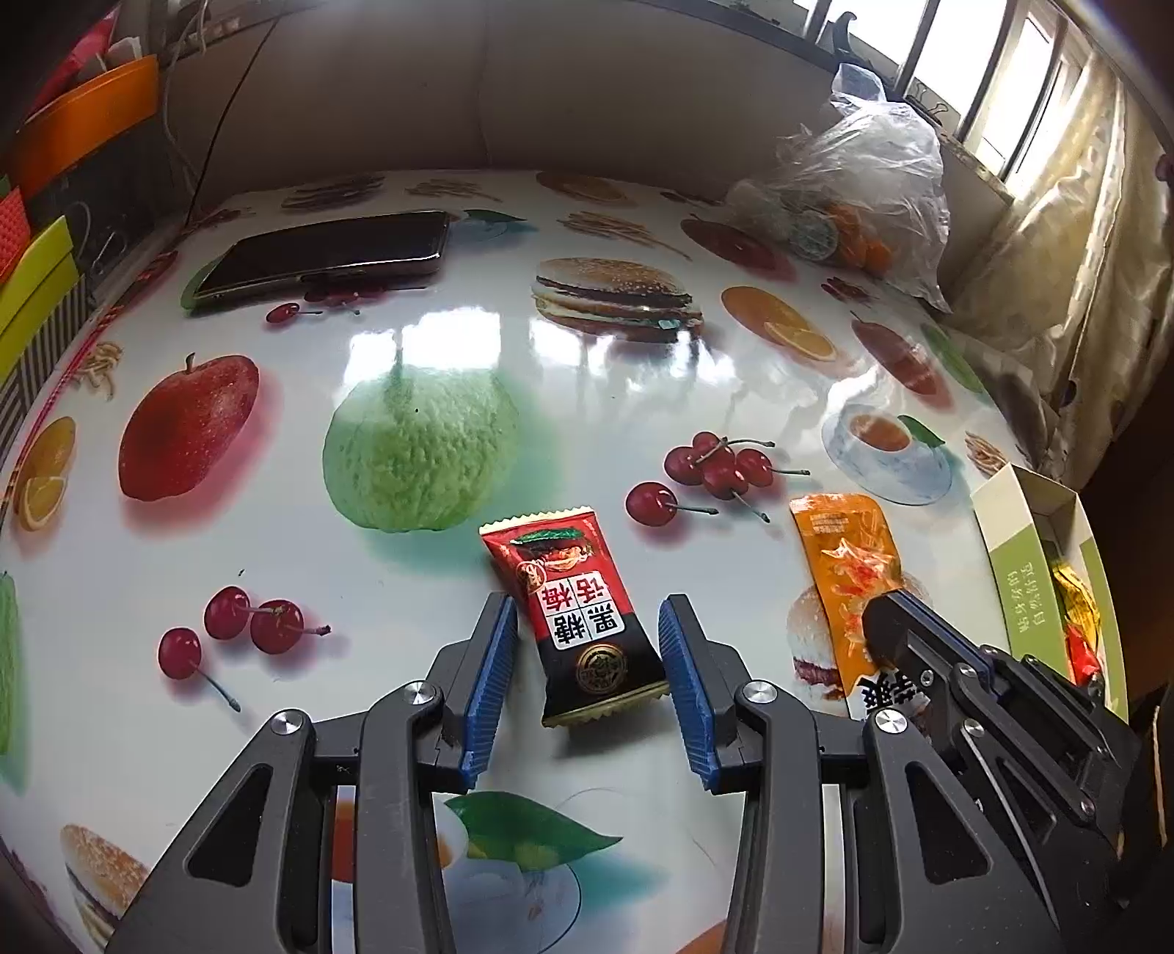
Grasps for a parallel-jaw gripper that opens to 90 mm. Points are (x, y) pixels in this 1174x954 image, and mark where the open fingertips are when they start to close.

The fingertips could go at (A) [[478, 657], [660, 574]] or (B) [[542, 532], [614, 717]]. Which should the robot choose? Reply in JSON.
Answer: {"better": "A", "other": "finger_hits_object"}

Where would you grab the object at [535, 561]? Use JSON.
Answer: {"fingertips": [[487, 637], [650, 586]]}

